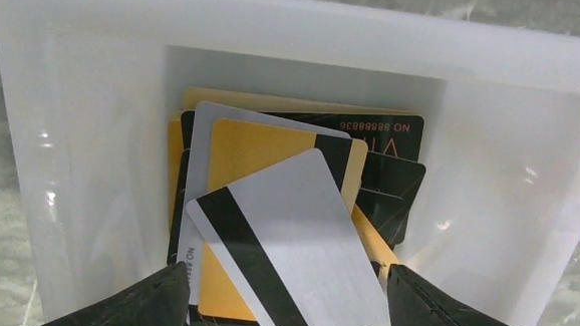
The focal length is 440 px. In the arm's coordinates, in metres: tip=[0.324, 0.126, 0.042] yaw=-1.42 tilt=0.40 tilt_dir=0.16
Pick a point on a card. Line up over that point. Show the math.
Card: pixel (309, 310)
Going straight down, the gripper lands at: (285, 250)
Error right in the image ~ 0.009 m
Error up in the image ~ -0.028 m
Image right, in the arm's axes = (cos(yaw), sin(yaw)) = (cos(-1.42), sin(-1.42)) = (0.150, -0.989)
Image up, in the arm's axes = (-sin(yaw), cos(yaw)) = (0.989, 0.150)
Move = error right * image right + error up * image up = 0.009 * (0.150, -0.989) + (-0.028) * (0.989, 0.150) = (-0.026, -0.013) m
Goal = tip + move = (0.324, 0.126) + (-0.026, -0.013) = (0.298, 0.113) m
Distance to move = sqrt((-0.026)**2 + (-0.013)**2) = 0.029 m
Lined up already (within 0.02 m)? 0.029 >= 0.02, so no
